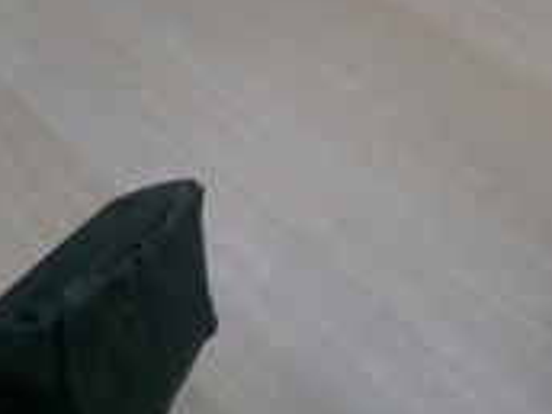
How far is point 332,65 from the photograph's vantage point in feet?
0.53

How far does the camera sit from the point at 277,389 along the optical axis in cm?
12.0

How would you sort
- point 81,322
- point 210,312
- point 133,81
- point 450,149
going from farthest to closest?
1. point 133,81
2. point 450,149
3. point 210,312
4. point 81,322

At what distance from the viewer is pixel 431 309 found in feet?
0.40

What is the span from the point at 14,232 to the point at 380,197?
0.234 ft

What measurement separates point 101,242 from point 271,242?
5.8 centimetres

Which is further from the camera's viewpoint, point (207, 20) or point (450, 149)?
point (207, 20)

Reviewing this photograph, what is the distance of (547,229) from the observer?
12.8cm

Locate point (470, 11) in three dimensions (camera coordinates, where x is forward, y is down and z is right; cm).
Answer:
(16.6, -4.9, 4.8)

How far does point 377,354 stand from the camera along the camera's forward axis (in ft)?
0.40

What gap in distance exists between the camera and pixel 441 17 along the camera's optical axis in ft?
0.54

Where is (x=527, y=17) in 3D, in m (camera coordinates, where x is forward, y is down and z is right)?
(0.161, -0.047, 0.062)

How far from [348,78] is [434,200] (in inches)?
1.52

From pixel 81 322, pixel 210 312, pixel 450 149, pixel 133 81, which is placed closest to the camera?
pixel 81 322

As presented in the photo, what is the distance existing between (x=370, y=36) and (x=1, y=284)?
9.4cm

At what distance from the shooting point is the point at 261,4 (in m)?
0.18

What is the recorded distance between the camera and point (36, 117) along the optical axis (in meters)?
0.17

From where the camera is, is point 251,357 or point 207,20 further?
point 207,20

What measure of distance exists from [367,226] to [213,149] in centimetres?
3.8

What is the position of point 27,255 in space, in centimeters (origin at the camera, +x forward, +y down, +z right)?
(14.4, 0.9, -4.6)

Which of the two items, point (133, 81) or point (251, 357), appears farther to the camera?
point (133, 81)

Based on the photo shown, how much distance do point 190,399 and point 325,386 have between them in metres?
0.02

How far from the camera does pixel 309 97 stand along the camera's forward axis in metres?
0.16
